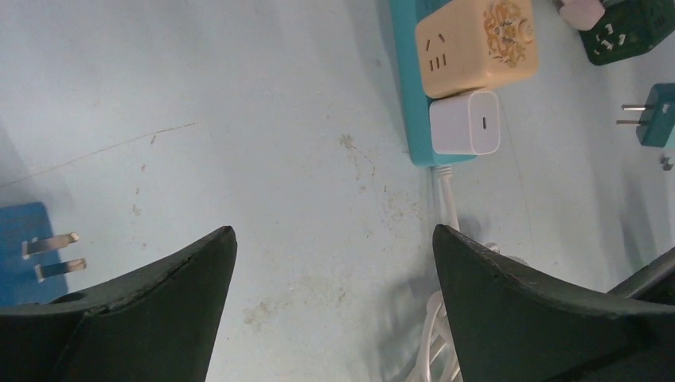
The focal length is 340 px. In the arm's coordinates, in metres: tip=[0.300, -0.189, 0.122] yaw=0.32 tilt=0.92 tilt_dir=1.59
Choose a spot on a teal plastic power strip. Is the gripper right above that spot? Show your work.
Teal plastic power strip: pixel (418, 143)
Spot straight below the gripper: (280, 213)
Error right in the image ≈ 0.112 m
Error up in the image ≈ 0.055 m
Image right, in the arm's axes = (cos(yaw), sin(yaw)) = (cos(0.32), sin(0.32)) = (0.949, 0.315)
Image up, in the arm's axes = (-sin(yaw), cos(yaw)) = (-0.315, 0.949)
Move = error right × image right + error up × image up = 0.112 × (0.949, 0.315) + 0.055 × (-0.315, 0.949) = (0.089, 0.087) m
Target = tip + move = (0.300, -0.189) + (0.089, 0.087) = (0.389, -0.102) m
Length of the move = √(0.089² + 0.087²) = 0.124 m
Lined up (within 0.02 m)? 0.124 ≥ 0.02, so no
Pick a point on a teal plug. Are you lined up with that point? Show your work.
Teal plug: pixel (654, 123)
Spot straight below the gripper: (280, 213)
Error right in the image ≈ 0.242 m
Error up in the image ≈ 0.063 m
Image right, in the arm's axes = (cos(yaw), sin(yaw)) = (cos(0.32), sin(0.32)) = (0.949, 0.315)
Image up, in the arm's axes = (-sin(yaw), cos(yaw)) = (-0.315, 0.949)
Move = error right × image right + error up × image up = 0.242 × (0.949, 0.315) + 0.063 × (-0.315, 0.949) = (0.210, 0.136) m
Target = tip + move = (0.300, -0.189) + (0.210, 0.136) = (0.510, -0.053) m
Length of the move = √(0.210² + 0.136²) = 0.250 m
Lined up (within 0.02 m)? 0.250 ≥ 0.02, so no
